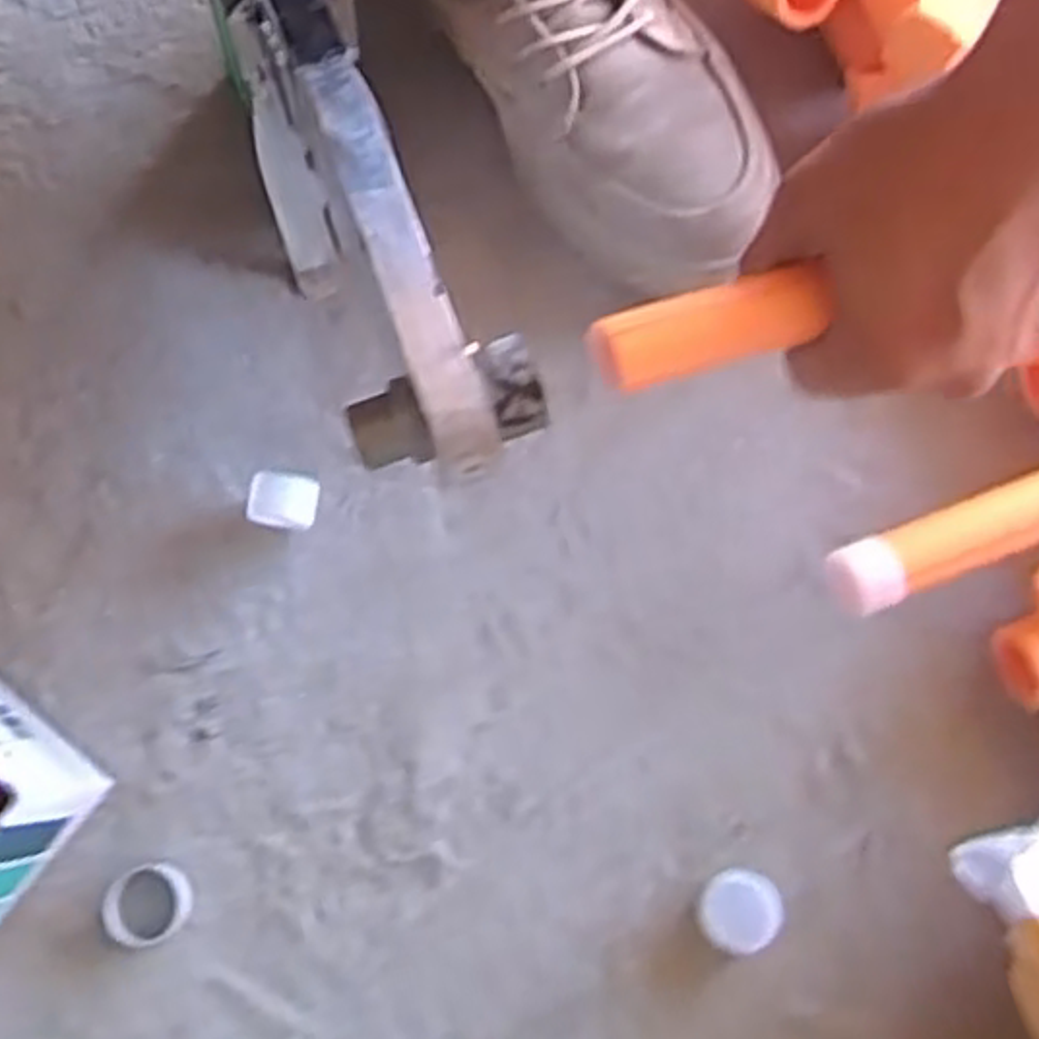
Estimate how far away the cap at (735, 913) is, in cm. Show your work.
Edges: (695, 913), (784, 913)
Actual size ≈ 3.5 cm
Apparent size = 784 − 695 = 89 px
Focal length ≈ 1170 px
Distance = focal length × actual size ÷ apparent size = 1170 × 3.5 ÷ 89 = 46.0 cm
